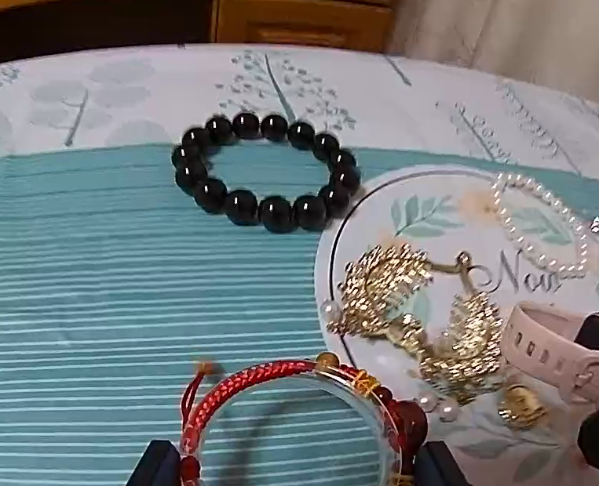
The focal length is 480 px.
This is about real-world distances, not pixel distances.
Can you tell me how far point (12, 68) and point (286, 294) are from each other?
29.3 centimetres

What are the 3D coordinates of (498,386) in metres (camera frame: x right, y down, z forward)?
(0.083, 0.057, 0.181)

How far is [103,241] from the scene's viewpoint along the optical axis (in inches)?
8.00

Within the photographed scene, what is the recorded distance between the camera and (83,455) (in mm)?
137

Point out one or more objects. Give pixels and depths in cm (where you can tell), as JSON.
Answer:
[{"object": "striped cloth", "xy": [20, 348], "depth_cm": 16.0}, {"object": "red cord bangle", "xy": [298, 462]}]

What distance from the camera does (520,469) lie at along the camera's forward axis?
0.512 ft

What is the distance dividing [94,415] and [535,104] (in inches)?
16.50

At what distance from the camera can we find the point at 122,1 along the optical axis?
0.76 meters

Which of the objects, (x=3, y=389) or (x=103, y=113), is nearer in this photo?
(x=3, y=389)

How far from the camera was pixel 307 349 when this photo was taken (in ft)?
0.59

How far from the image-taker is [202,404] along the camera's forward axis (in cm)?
12.9

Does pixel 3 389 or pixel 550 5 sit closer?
pixel 3 389

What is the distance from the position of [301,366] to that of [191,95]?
0.719 ft

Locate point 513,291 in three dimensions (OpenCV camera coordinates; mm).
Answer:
(104, 21, 220)

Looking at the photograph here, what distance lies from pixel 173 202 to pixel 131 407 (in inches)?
4.13

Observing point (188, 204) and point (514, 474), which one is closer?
point (514, 474)

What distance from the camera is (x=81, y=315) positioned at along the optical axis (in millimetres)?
175

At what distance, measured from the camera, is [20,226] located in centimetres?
20.3
